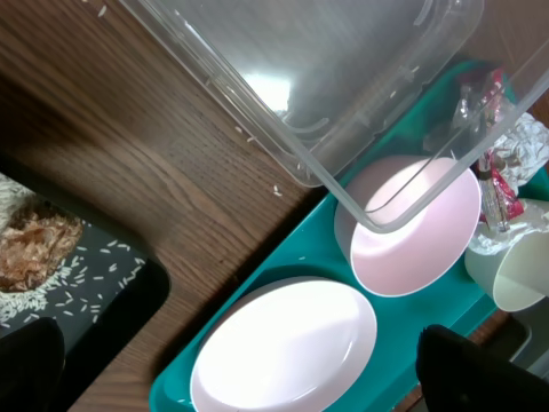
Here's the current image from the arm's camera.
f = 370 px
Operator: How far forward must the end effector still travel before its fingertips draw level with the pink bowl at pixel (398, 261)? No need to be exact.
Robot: ~206 mm
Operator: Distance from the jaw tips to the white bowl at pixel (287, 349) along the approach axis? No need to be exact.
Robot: ~194 mm
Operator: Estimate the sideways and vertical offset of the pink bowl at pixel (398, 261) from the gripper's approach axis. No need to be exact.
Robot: Right: 141 mm and down: 117 mm
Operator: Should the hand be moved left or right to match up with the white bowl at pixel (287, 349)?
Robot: Right
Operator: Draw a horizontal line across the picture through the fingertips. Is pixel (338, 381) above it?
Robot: No
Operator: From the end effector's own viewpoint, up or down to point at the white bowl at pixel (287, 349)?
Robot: Down
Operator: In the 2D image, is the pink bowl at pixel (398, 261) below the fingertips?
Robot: No
